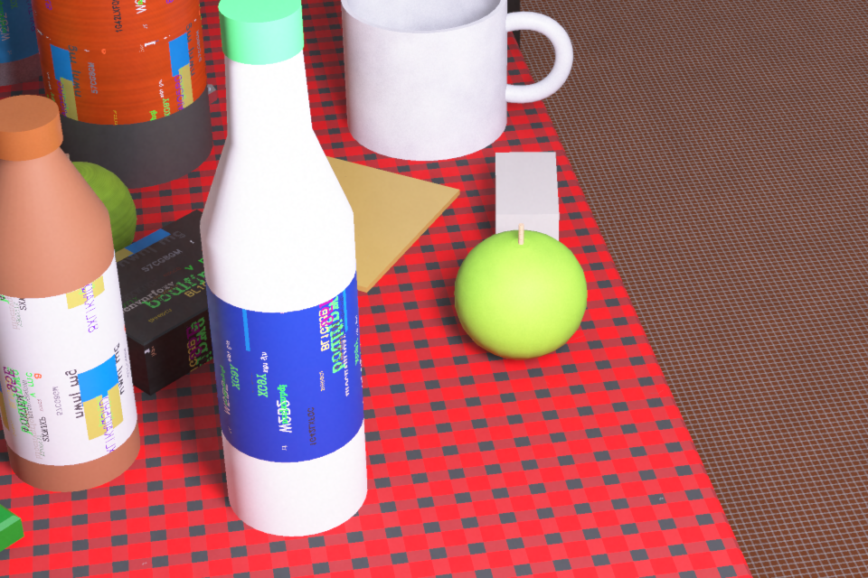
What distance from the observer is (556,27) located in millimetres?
1041

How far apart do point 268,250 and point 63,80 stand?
0.33 meters

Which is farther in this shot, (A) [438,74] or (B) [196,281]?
(A) [438,74]

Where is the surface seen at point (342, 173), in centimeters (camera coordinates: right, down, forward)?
(-5.0, -6.3, 103.3)

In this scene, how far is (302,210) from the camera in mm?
717

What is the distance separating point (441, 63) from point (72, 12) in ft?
0.64

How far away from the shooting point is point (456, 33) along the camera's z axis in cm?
100.9

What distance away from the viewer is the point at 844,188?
8.670 feet

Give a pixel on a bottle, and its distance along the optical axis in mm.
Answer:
(59, 313), 772 mm

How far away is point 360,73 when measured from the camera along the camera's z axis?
1038 millimetres

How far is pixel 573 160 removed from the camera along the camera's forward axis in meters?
2.72

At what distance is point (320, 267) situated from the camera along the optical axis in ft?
2.39

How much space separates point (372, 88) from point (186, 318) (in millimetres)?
216

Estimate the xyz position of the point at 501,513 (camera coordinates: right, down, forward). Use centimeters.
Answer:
(2.9, 9.5, 80.7)

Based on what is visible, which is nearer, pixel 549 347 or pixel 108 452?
pixel 108 452

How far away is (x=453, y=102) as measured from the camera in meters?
1.03

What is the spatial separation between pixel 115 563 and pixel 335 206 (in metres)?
0.18

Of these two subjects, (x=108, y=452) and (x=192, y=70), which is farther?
(x=192, y=70)
